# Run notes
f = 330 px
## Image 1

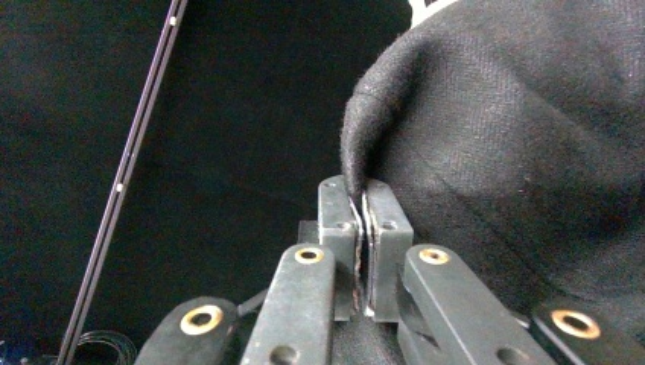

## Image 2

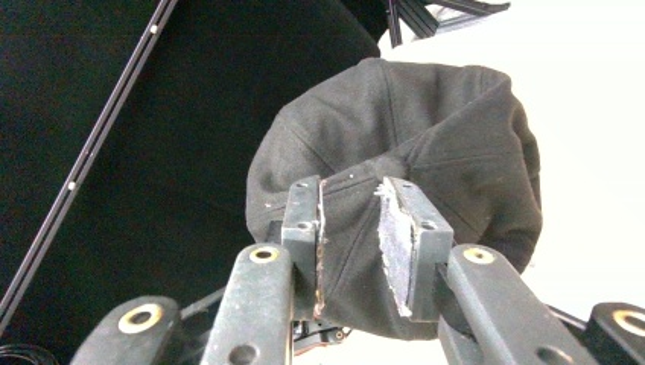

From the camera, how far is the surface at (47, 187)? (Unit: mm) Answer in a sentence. The surface at (47, 187) has a depth from the camera of 917 millimeters.
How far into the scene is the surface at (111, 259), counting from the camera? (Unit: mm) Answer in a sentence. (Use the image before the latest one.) In camera coordinates, the surface at (111, 259) has a depth of 1047 millimeters.
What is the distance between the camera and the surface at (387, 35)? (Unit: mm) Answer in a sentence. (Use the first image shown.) The surface at (387, 35) lies at roughly 1229 millimeters from the camera.
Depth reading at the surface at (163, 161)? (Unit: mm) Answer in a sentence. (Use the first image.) The surface at (163, 161) sits 1030 millimeters from the camera.
